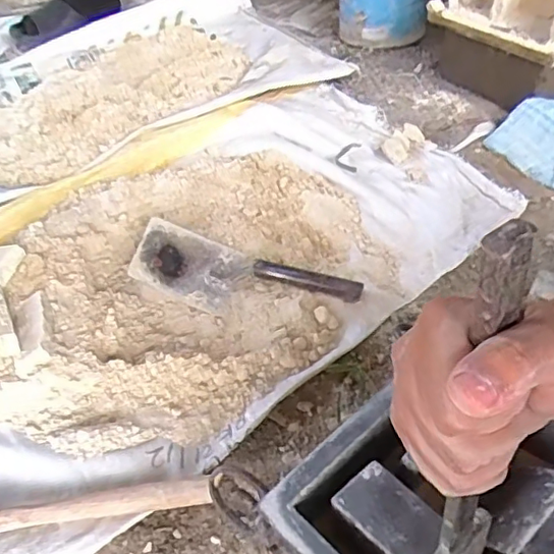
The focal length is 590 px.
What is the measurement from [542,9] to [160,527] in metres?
0.999

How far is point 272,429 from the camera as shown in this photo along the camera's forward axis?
62.3 centimetres

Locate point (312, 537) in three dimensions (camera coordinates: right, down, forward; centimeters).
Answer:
(2.6, 19.0, 41.8)

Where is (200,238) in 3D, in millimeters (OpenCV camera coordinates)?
(-101, -49, 788)

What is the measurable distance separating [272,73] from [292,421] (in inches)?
27.74

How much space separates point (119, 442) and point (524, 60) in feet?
2.854

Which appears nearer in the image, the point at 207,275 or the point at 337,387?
the point at 337,387

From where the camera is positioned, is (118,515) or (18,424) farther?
(18,424)

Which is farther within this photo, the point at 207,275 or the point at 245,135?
the point at 245,135

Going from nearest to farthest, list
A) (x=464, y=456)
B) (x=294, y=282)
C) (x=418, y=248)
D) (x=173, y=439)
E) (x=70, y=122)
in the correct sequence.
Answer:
(x=464, y=456)
(x=173, y=439)
(x=294, y=282)
(x=418, y=248)
(x=70, y=122)

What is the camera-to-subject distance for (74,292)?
719 millimetres

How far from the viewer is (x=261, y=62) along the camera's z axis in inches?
45.53

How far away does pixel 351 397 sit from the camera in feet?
2.110

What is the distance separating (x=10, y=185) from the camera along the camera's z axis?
0.912 meters

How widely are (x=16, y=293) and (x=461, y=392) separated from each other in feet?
2.028

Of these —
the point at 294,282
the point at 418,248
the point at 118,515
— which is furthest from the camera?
the point at 418,248

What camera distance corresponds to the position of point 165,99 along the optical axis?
3.534 feet

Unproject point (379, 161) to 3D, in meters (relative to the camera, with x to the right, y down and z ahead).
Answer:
(0.160, -0.178, 0.943)

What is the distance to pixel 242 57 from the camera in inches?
47.48

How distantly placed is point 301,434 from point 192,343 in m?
0.172

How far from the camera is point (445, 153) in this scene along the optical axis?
0.934 m

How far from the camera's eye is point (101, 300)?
2.393 feet

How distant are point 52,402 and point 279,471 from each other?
25.6cm
